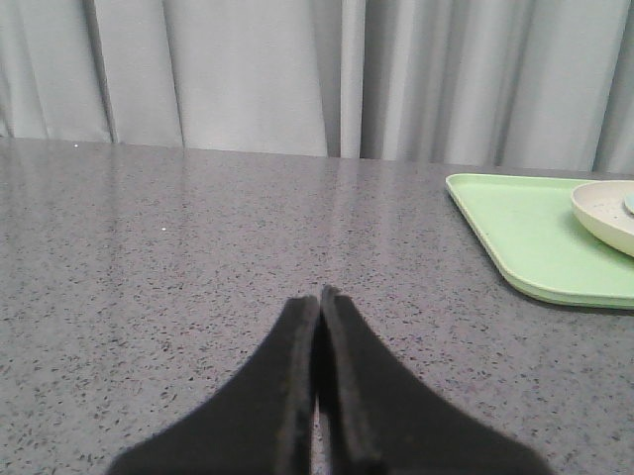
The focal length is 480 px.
<question>need distance the spot at pixel x=53, y=147 to the spot at pixel x=553, y=138
[inches]</question>
<answer>26 in</answer>
<question>Depth to the spot at pixel x=483, y=365, please. [inches]</question>
<answer>10 in</answer>
<question>Guess how far the spot at pixel x=553, y=138 is from the lens. [inches]</question>
<answer>25 in</answer>
<question>Please give distance of the spot at pixel x=328, y=345 from the spot at pixel x=468, y=409. [inches]</question>
<answer>6 in</answer>
<question>What's the depth of the spot at pixel x=482, y=123 in this frame? [inches]</question>
<answer>25 in</answer>
<question>the camera and the spot at pixel x=26, y=64 less than 40 in apart?</question>
<answer>yes</answer>
<question>depth of the spot at pixel x=53, y=147
[inches]</question>
<answer>25 in</answer>
<question>the depth at the spot at pixel x=328, y=345? [inches]</question>
<answer>4 in</answer>
